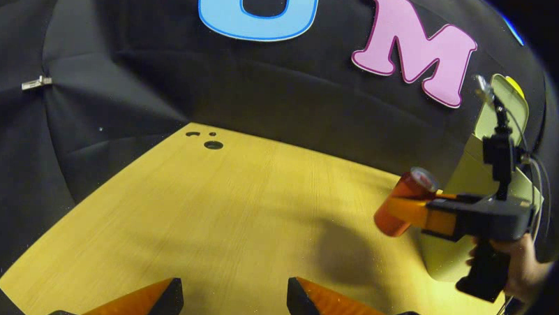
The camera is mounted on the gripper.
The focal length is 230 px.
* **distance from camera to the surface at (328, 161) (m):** 0.70
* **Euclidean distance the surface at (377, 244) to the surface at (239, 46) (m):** 0.61
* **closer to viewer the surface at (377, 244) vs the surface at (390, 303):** surface at (390, 303)
